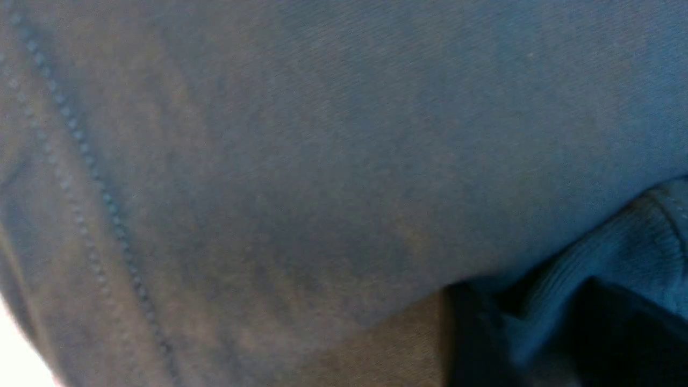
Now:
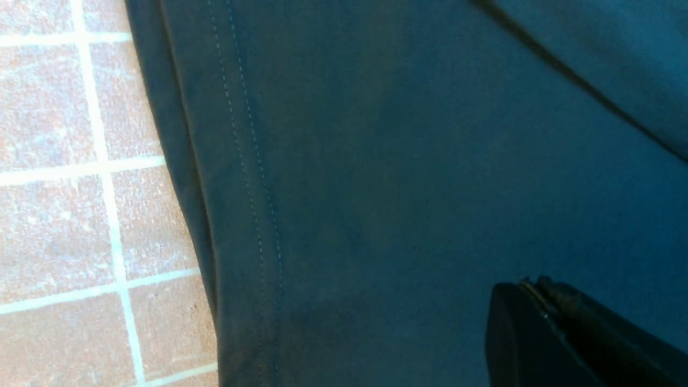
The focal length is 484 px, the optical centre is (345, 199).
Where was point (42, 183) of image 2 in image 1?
out of view
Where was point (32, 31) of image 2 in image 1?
out of view
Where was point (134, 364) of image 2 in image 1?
out of view
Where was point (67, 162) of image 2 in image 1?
out of view
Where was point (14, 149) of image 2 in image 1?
out of view
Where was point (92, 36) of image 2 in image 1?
out of view
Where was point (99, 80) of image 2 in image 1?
out of view
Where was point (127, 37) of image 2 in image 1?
out of view
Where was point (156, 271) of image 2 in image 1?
out of view
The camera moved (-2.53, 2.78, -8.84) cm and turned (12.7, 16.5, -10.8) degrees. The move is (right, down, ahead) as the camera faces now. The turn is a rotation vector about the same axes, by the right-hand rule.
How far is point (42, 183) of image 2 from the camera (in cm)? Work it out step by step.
In image 1: out of view, so can't triangulate
Depth ≈ 15.1 cm
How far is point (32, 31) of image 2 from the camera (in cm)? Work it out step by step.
In image 1: out of view, so can't triangulate
Depth ≈ 14.7 cm
